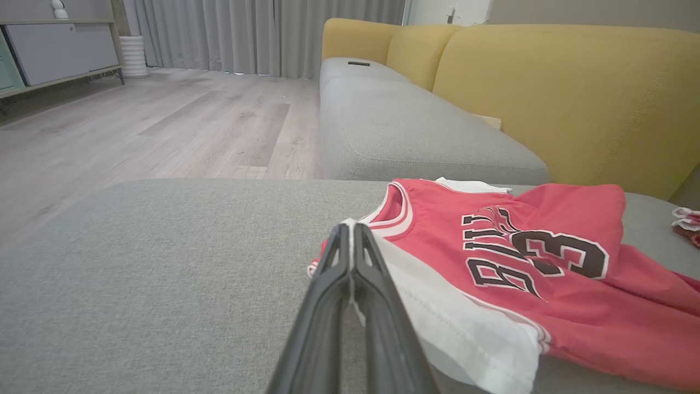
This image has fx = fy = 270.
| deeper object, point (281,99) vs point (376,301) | point (281,99) |
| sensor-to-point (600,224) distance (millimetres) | 243 |
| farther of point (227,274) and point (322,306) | point (227,274) |
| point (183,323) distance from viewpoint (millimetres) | 189 |
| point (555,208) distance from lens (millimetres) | 294 |
